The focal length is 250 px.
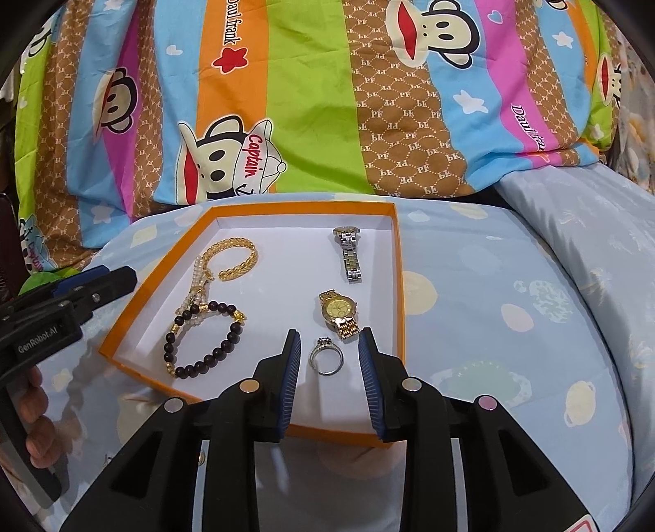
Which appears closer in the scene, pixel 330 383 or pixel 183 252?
pixel 330 383

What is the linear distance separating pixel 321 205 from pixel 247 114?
0.26m

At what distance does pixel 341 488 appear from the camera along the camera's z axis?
9.0cm

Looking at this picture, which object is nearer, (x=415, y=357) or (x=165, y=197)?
(x=415, y=357)

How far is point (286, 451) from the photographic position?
0.11 m

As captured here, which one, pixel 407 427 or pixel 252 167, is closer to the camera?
pixel 407 427

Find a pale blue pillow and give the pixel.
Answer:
[588, 218]

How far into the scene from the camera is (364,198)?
0.974ft

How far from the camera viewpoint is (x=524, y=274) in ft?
0.60

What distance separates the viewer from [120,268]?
0.411 ft

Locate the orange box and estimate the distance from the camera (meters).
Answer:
(142, 302), 0.175 meters

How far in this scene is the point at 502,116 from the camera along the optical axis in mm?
322

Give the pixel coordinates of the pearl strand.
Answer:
(196, 286)

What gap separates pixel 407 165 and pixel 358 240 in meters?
0.17

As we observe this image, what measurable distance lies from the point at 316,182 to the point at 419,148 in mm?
163

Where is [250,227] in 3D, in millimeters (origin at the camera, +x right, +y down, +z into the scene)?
(-88, -44, 281)

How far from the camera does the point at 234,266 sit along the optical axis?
22.9 cm

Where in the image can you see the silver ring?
[325,356]

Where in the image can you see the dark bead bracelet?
(204,344)

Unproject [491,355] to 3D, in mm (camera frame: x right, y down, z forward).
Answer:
(108, 58, 135)

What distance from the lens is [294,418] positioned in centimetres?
12.2

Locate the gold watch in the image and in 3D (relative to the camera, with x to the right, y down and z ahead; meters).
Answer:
(337, 313), at (0.006, 0.030, 0.162)

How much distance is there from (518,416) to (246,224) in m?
0.31
